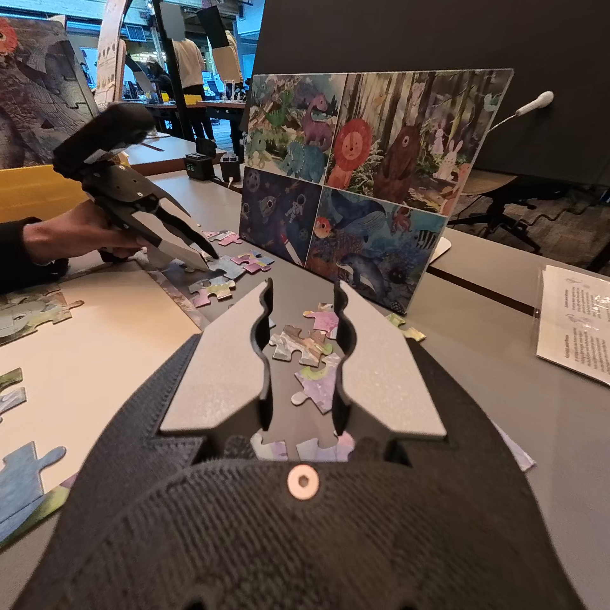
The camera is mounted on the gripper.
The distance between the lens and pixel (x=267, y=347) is 25.8 cm.
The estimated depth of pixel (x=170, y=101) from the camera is 377.5 cm.
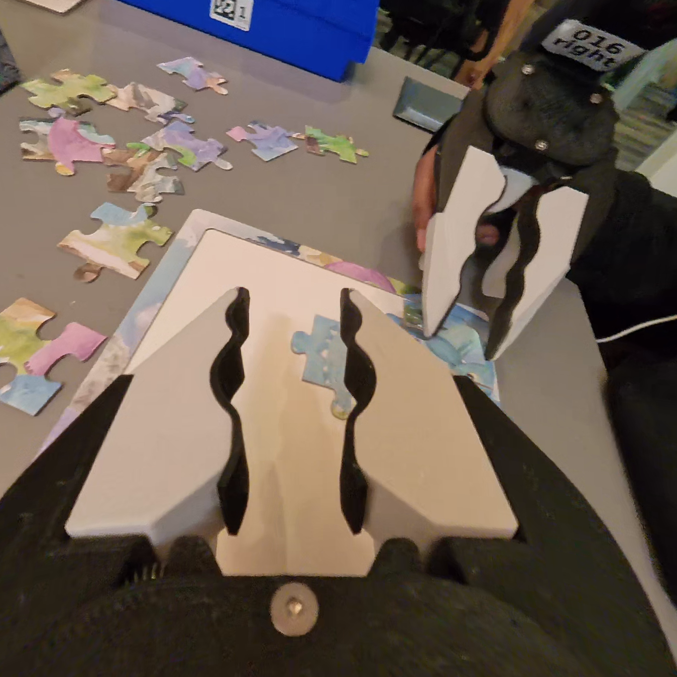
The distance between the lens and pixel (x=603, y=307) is 37.6 cm.
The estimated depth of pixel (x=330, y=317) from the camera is 24.6 cm.
